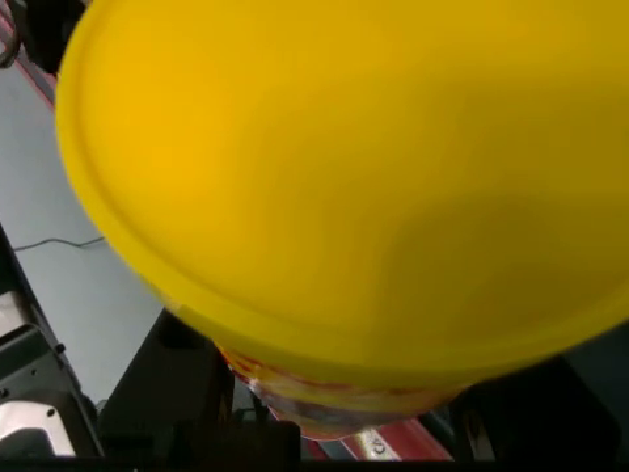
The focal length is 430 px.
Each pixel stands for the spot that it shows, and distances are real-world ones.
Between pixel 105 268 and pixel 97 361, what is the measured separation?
0.975 feet

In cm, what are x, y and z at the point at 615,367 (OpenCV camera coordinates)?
(18.5, 8.1, 27.3)

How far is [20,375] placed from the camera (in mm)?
439

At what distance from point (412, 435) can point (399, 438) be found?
0.038ft

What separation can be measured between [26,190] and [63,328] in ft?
1.974

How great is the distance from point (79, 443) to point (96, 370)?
94.2cm

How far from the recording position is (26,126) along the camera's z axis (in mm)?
1704

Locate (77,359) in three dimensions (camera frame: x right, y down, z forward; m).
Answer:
(-0.701, 0.367, 1.245)

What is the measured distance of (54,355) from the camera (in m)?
0.454

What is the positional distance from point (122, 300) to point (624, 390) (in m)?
1.311

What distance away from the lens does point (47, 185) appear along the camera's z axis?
155.6 cm

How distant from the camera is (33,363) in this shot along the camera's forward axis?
0.446m

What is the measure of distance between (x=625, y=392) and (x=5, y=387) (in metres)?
0.536

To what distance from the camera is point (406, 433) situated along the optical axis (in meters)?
0.270

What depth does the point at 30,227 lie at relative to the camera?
1482mm

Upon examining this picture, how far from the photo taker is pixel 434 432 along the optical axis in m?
0.261

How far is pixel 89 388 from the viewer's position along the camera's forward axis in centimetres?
120.3

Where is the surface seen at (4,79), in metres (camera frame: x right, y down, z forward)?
(-1.372, -0.694, 1.844)
